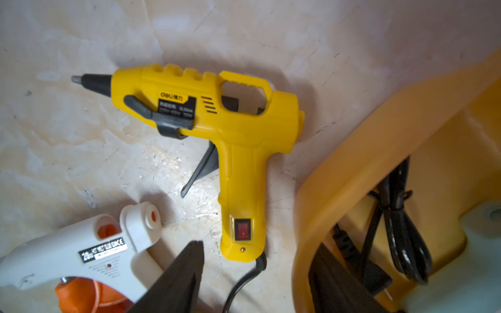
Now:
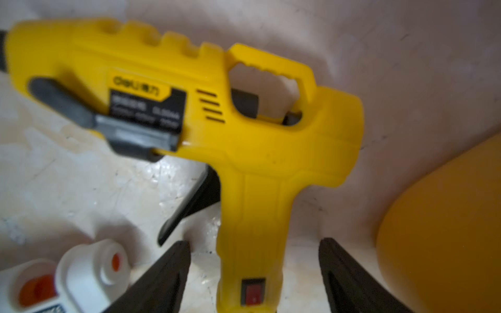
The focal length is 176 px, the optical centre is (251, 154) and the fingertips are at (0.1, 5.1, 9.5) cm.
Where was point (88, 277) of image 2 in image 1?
[138, 221]
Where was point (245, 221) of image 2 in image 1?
[233, 176]
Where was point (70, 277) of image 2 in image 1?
[127, 221]
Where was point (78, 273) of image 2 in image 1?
[132, 218]
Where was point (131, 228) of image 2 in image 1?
[163, 195]
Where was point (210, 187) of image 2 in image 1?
[212, 154]
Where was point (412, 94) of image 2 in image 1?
[348, 92]
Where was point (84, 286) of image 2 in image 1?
[136, 227]
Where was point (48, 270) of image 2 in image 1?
[111, 221]
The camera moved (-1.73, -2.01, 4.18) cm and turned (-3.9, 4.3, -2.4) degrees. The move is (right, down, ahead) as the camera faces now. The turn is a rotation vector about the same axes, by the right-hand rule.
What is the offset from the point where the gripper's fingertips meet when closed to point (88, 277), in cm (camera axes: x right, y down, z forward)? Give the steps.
In image 1: (138, 221)
Lens distortion: small
Without the rotation = (138, 221) rotated by (3.9, -4.3, 2.4) degrees = (119, 206)
Parallax in y = 206 - 277 = -71 px
Pixels from centre = 206 - 154 = 52 px
Depth = (focal length · move down - pixels from centre · move ahead) / parallax = (176 · (-2.01) - 52 · 4.18) / (-71) = (-353.76 - 217.36) / (-71) = -571.12 / (-71) = 8.0 cm
Right of the camera ≈ -7.5 cm
Down from the camera ≈ 5.3 cm
From the fingertips = (right, down, depth) - fingertips = (-7.5, 5.3, 8.0) - (0.1, 5.1, 9.5) = (-7.6, 0.2, -1.5) cm
If I closed now, would that point be between the fingertips? no
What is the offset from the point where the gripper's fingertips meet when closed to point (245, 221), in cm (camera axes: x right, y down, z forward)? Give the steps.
In image 1: (233, 176)
Lens distortion: small
Without the rotation = (233, 176) rotated by (3.9, -4.3, 2.4) degrees = (219, 163)
Parallax in y = 163 - 221 = -58 px
Pixels from centre = 163 - 154 = 9 px
Depth = (focal length · move down - pixels from centre · move ahead) / parallax = (176 · (-2.01) - 9 · 4.18) / (-58) = (-353.76 - 37.62) / (-58) = -391.38 / (-58) = 6.7 cm
Right of the camera ≈ -0.2 cm
Down from the camera ≈ 2.4 cm
From the fingertips = (right, down, depth) - fingertips = (-0.2, 2.4, 6.7) - (0.1, 5.1, 9.5) = (-0.3, -2.7, -2.8) cm
If I closed now, would that point be between the fingertips? no
